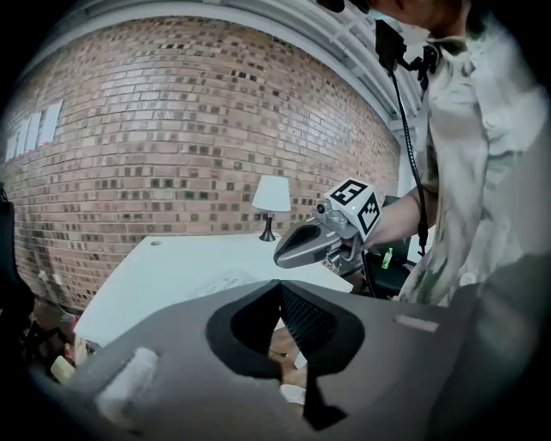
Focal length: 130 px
The photo places the point at (309, 193) at a depth of 94 cm.
The point at (205, 105) sits 50 cm from the camera.
From the viewpoint of this photo, the point at (180, 274) is 34 cm away.
The Euclidean distance from the point at (185, 214) to the point at (216, 105) measures 61 cm.
Measured in 3D, the distance from the point at (309, 193) to the point at (296, 272) is 64 cm.
The photo places the point at (216, 105) at a depth of 53 cm.
